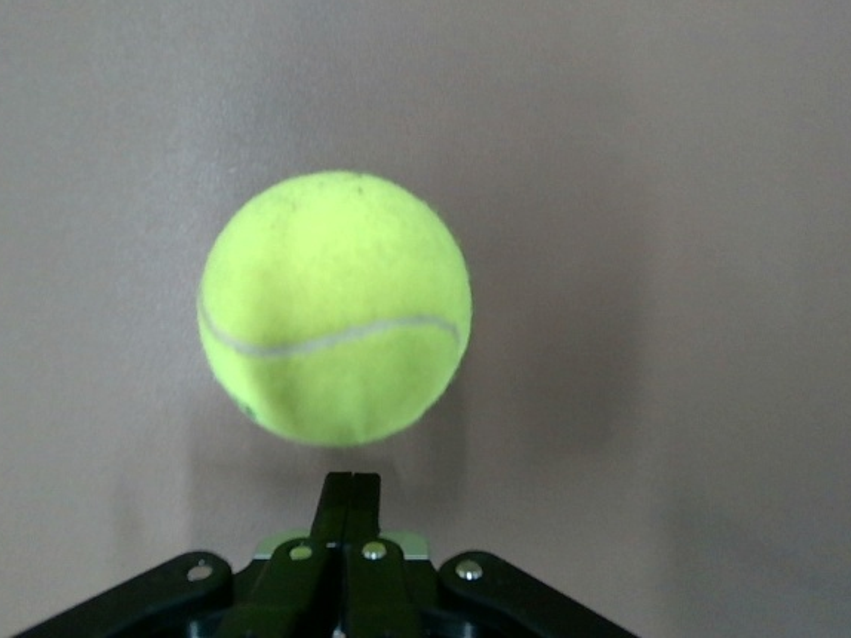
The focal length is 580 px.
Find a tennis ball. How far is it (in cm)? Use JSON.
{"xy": [334, 296], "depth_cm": 13.7}
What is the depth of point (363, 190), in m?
0.144
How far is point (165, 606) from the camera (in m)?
0.100
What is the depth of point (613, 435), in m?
0.178
